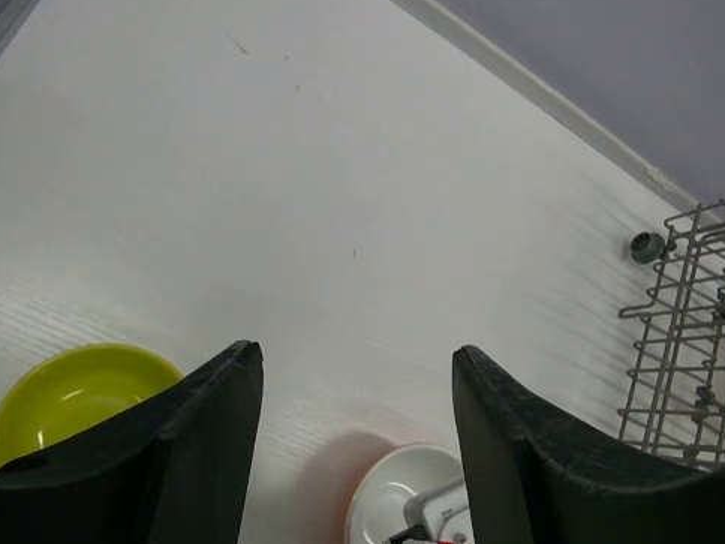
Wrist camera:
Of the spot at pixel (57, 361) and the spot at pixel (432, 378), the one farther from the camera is the spot at pixel (432, 378).
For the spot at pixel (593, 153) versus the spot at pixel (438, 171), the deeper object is the spot at pixel (593, 153).
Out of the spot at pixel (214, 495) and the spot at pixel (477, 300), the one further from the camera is the spot at pixel (477, 300).
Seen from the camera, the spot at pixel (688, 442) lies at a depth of 584 millimeters.
